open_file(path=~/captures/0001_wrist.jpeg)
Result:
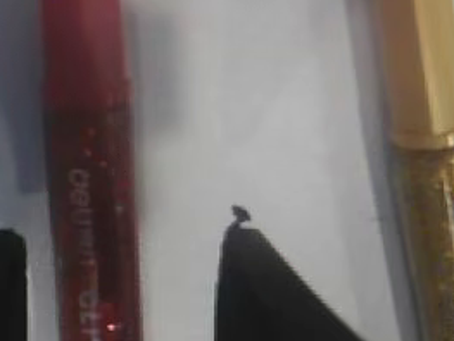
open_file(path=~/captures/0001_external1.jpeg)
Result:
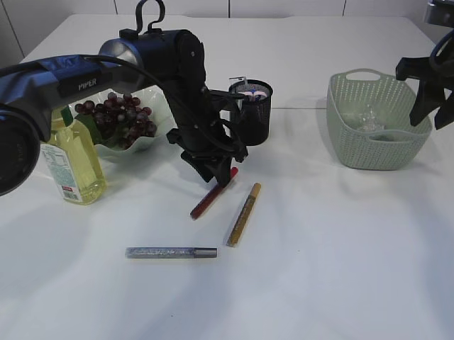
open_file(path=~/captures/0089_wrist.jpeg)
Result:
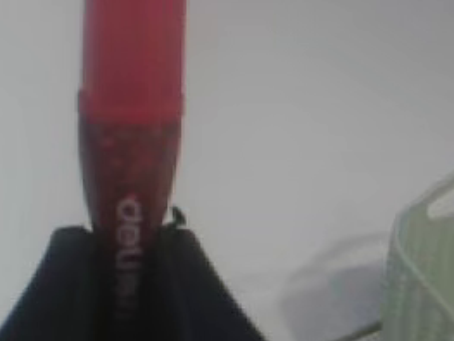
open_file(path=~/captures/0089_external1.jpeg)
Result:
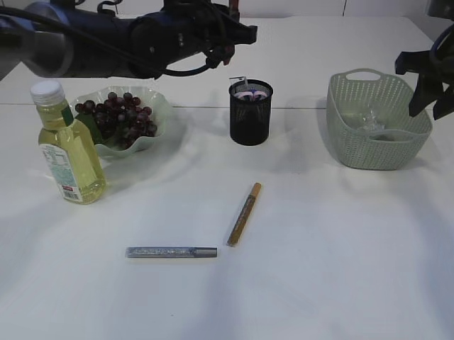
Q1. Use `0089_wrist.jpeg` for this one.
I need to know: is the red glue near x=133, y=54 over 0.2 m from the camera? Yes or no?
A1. No

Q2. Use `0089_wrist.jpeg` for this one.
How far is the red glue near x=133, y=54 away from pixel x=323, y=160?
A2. 0.487 m

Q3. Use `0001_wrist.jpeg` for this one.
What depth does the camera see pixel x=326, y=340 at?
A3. 0.093 m

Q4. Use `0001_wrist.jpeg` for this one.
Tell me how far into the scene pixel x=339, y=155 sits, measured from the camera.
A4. 0.156 m

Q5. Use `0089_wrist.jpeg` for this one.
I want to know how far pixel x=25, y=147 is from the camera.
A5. 0.558 m

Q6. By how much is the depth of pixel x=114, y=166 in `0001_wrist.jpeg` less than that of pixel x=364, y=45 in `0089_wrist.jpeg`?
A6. 0.590 m

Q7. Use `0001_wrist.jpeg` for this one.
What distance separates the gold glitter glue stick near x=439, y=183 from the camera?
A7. 0.148 m

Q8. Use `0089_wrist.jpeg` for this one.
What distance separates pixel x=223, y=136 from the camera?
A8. 0.593 m

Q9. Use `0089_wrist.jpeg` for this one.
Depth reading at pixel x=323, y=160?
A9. 0.582 m

